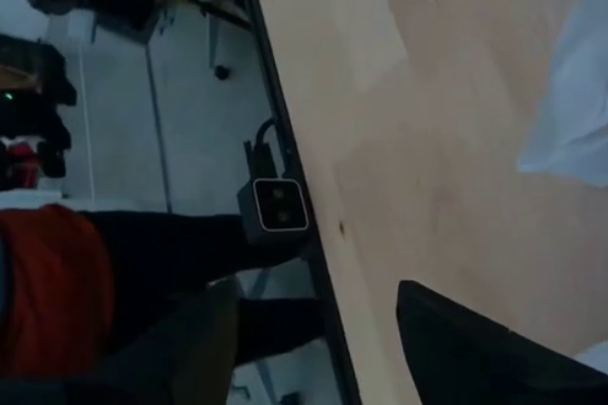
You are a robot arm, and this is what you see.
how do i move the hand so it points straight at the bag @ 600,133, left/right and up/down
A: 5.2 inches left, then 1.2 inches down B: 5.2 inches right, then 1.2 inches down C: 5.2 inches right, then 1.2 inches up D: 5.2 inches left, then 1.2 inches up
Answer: C
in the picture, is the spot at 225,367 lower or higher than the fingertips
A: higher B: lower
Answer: B
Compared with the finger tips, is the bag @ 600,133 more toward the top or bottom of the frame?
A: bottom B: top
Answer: B
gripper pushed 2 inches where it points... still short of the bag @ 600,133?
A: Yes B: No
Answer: A
